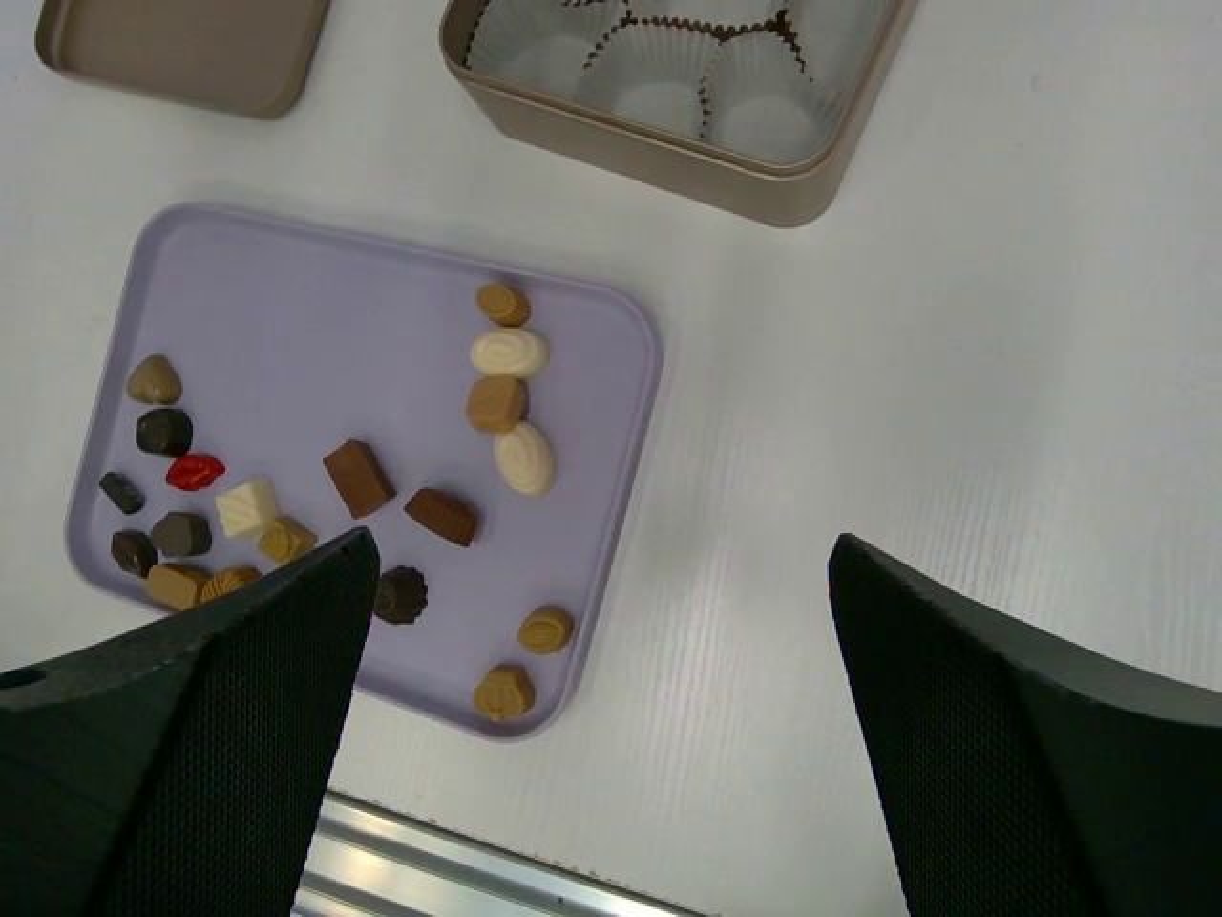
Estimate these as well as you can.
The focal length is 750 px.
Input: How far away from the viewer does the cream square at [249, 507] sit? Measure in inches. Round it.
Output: 15 inches
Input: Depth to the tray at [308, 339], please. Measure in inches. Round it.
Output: 16 inches
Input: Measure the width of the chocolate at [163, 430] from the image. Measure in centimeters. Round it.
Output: 3 centimeters
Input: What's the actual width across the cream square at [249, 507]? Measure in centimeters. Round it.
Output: 3 centimeters
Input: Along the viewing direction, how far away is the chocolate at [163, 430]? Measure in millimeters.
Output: 401 millimeters
